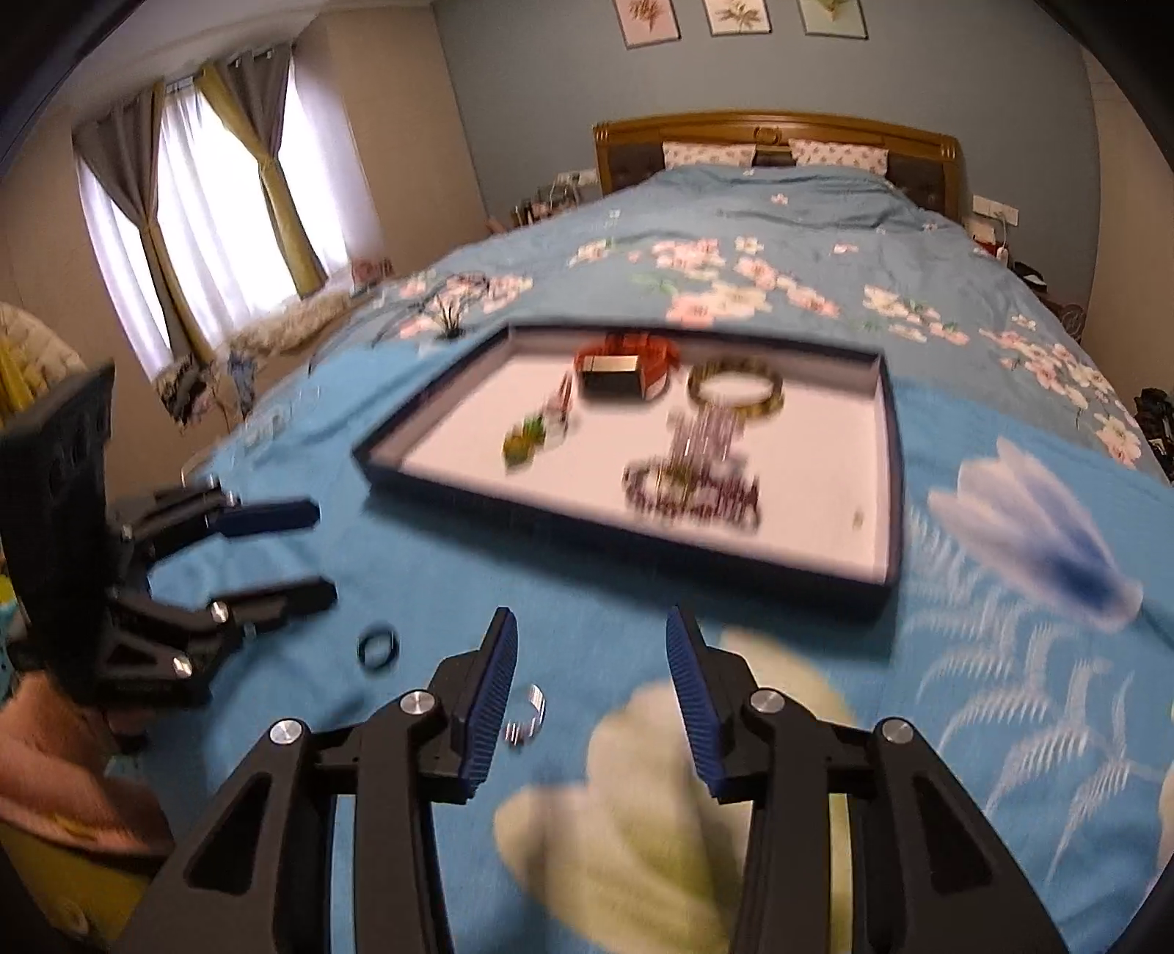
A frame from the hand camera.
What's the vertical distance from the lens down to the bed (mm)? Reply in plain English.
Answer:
It's 158 millimeters up.
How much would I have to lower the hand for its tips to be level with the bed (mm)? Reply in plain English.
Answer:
The drop is 42 millimeters.
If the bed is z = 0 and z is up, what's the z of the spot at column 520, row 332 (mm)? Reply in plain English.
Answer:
Its height is 17 millimeters.
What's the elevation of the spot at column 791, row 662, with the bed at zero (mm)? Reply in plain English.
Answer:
Its height is 0 millimeters.
